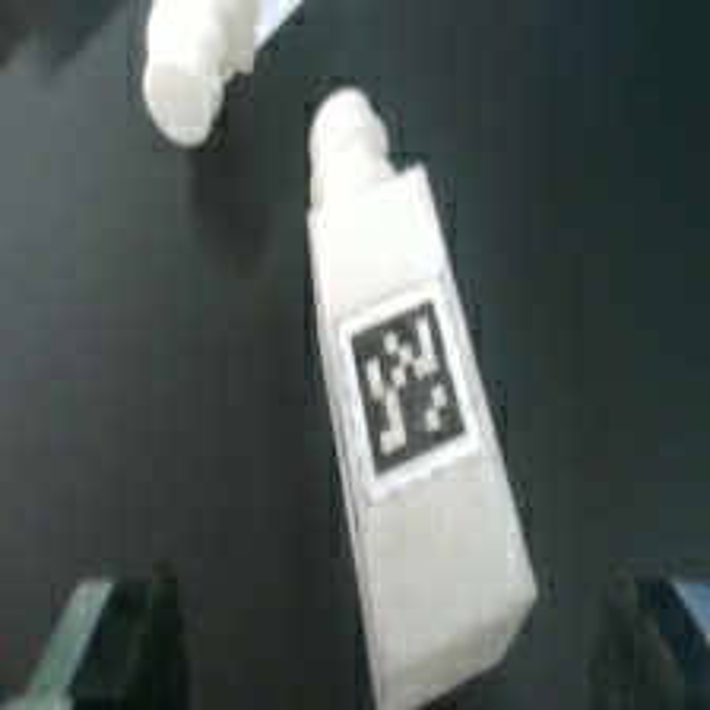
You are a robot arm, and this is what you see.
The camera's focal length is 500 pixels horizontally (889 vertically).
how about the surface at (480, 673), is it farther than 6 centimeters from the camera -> Yes.
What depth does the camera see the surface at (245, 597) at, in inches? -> 5 inches.
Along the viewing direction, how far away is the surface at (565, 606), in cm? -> 12 centimeters.
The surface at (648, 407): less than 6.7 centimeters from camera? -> No.
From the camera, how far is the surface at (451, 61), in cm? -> 18 centimeters.
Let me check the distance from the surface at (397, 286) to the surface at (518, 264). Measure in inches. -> 2 inches.
